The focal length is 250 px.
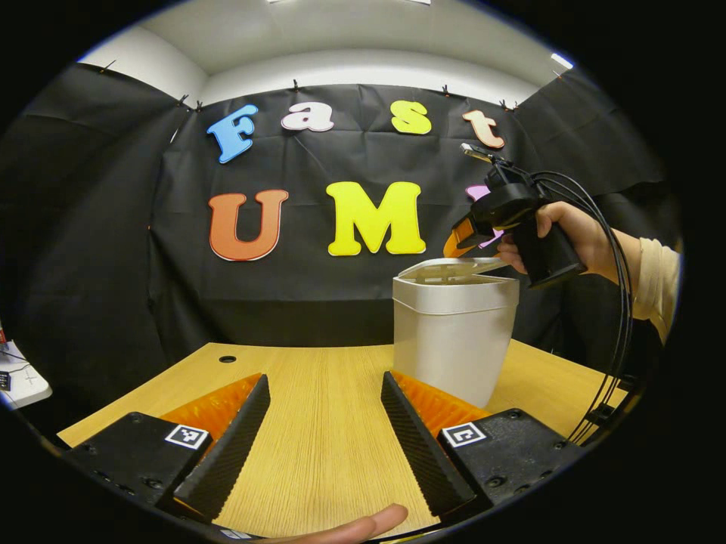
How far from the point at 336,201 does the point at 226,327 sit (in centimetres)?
62.1

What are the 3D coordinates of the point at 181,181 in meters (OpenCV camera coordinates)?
(-0.666, -0.402, 0.665)

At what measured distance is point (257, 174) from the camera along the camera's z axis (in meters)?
0.76

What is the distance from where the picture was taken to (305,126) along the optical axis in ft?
2.61

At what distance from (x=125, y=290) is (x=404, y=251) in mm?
969

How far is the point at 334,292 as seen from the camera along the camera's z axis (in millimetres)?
773

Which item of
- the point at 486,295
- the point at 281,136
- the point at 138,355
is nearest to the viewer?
the point at 486,295

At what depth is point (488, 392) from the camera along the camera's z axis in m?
0.34

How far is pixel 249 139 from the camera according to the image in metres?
0.75

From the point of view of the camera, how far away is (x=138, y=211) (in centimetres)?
54.6

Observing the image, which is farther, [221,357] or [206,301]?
[206,301]

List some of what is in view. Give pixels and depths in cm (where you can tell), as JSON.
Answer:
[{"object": "white stand", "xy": [21, 378]}, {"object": "black cloth wall", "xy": [97, 249]}, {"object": "wooden desk", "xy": [318, 424], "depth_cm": 32.6}]

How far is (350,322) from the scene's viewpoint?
0.78 m

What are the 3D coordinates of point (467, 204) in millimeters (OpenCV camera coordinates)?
(415, -296, 851)

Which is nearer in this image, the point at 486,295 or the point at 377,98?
the point at 486,295

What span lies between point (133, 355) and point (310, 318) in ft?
2.17

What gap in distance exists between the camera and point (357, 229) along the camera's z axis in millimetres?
805

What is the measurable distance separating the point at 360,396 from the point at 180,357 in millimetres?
696
